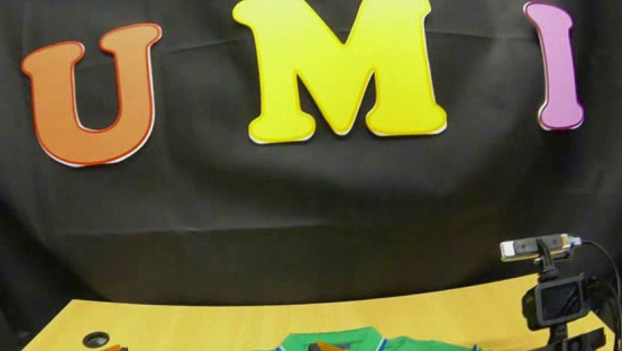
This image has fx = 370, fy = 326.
Operator: Now find how far the spot at (256, 324) is from the spot at (2, 277). Give it in centimeters. Number only.
Robot: 60.5
Operator: Depth estimate for the spot at (223, 52), please. Give it in centimeters. Number only.
Robot: 55.3
Operator: How far away from the viewer does the spot at (256, 324) sit, in centimeters? Number only.
Robot: 57.3
Operator: Looking at this photo, what's the depth of the spot at (249, 25), in centimeters? Number only.
Robot: 54.2
Operator: how far between the spot at (256, 335) and the spot at (249, 25)
Give it in centimeters. Number only.
Robot: 58.5
